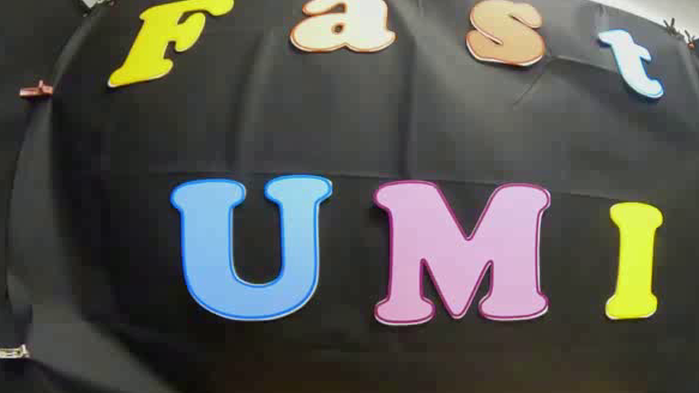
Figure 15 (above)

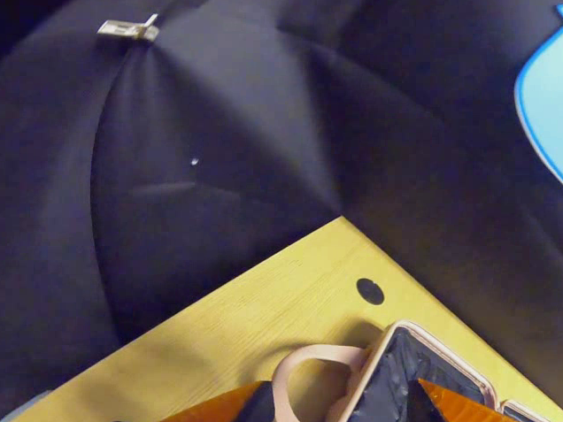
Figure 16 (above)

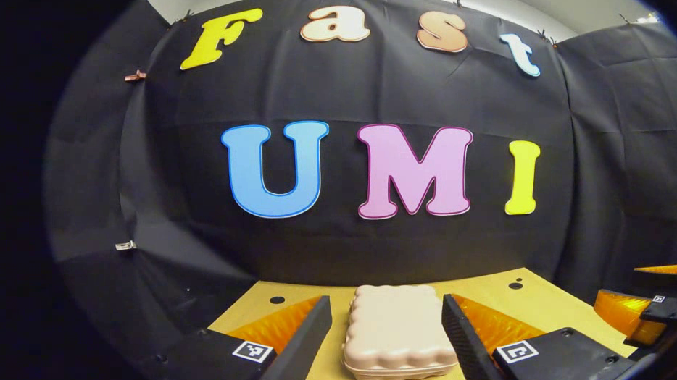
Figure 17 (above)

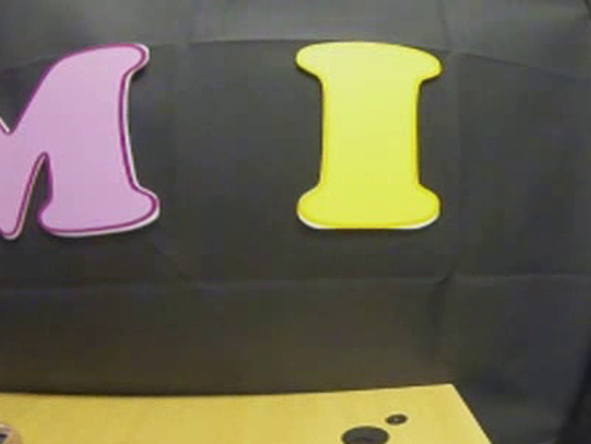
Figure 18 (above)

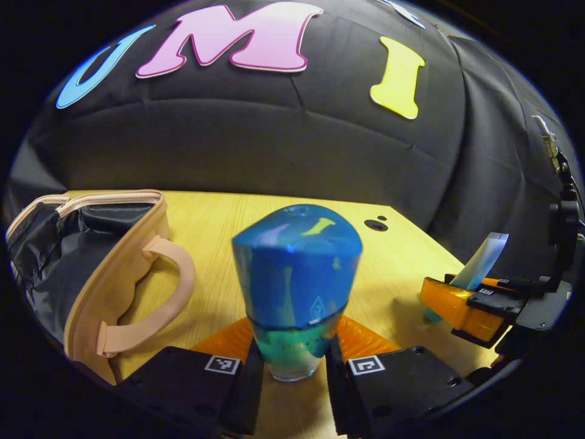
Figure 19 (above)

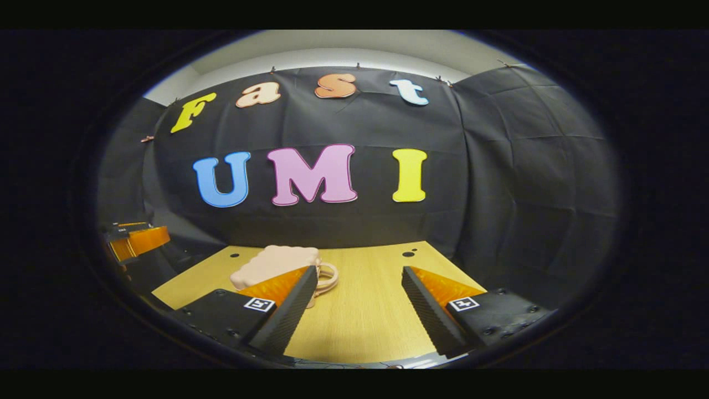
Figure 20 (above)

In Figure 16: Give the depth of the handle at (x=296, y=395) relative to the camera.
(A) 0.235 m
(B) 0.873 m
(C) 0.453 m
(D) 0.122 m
(A)
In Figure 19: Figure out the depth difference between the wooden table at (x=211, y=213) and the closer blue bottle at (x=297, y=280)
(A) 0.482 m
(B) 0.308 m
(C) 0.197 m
(B)
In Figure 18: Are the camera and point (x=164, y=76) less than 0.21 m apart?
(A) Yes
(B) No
(B)
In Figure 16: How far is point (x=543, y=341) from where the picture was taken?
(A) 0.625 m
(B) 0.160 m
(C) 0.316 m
(C)
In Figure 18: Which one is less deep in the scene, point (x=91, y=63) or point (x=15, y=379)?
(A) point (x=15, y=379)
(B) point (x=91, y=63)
(B)
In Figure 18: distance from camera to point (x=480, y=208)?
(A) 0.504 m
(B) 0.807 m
(A)
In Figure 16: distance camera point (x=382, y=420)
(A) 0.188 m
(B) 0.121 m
(A)
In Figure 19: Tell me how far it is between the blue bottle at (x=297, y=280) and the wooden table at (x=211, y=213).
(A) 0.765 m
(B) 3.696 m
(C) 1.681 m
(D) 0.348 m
(D)
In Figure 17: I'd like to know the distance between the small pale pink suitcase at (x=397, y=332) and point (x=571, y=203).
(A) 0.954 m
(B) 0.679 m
(A)
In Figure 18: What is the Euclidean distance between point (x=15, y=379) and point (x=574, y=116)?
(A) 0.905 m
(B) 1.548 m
(A)
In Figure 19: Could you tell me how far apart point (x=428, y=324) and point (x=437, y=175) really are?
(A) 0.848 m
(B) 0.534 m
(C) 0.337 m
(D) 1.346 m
(B)
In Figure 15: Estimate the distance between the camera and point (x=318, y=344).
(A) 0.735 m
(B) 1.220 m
(A)
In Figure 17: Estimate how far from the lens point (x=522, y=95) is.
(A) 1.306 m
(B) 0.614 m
(B)
